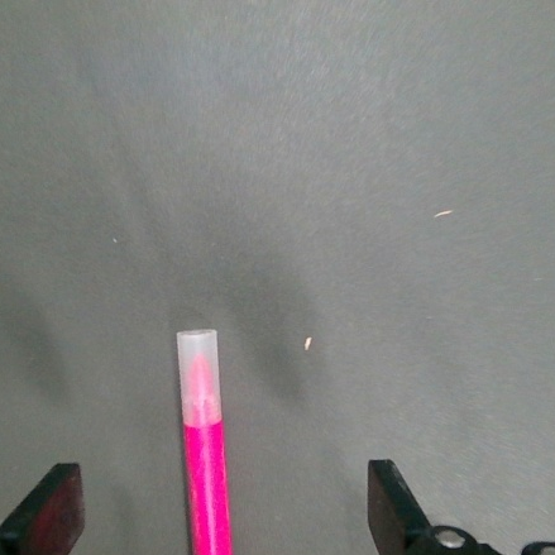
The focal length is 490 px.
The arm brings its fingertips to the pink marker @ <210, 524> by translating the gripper 0.009 metres to the left, 0.026 metres down and 0.028 metres forward.
